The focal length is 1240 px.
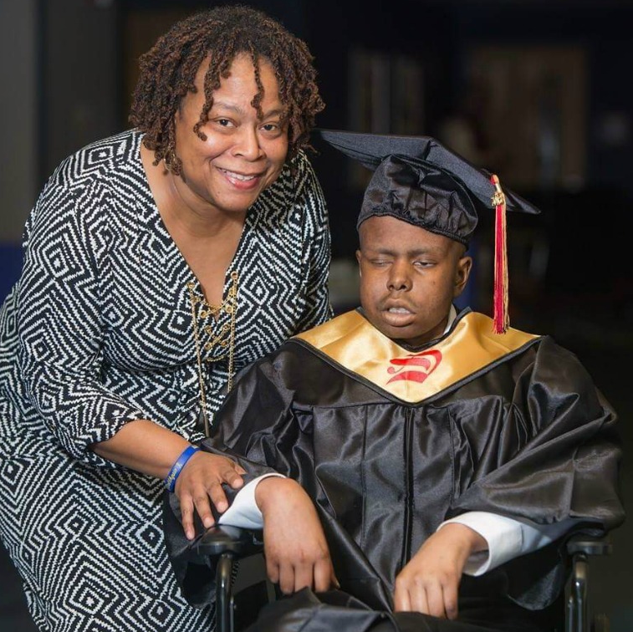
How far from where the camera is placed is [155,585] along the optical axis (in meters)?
2.62

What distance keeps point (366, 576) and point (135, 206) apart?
34.0 inches

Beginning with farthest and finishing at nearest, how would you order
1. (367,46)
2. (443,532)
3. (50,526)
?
(367,46), (50,526), (443,532)

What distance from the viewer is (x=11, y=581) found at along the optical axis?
4287 millimetres

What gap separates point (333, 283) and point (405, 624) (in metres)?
3.87

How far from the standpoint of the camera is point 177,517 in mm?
2364

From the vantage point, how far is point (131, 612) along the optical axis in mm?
2590

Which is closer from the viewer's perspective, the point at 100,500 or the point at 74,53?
the point at 100,500

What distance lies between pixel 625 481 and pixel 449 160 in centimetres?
336

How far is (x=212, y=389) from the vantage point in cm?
266

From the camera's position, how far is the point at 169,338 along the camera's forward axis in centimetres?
253

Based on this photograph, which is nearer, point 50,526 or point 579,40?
point 50,526

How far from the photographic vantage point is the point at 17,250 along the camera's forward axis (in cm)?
444

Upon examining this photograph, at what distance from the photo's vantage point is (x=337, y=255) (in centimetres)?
892

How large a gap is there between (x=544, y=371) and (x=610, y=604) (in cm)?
187

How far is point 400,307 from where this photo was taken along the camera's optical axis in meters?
2.43

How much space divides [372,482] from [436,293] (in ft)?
1.28

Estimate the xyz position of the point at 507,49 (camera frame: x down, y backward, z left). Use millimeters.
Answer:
(-3319, -15432, -2376)

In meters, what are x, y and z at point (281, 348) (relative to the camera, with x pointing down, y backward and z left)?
(0.07, -2.56, 0.07)

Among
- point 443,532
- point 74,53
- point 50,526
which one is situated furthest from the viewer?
point 74,53

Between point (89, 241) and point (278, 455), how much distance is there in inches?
22.0

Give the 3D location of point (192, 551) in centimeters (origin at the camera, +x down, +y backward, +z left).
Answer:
(45, -235, 24)
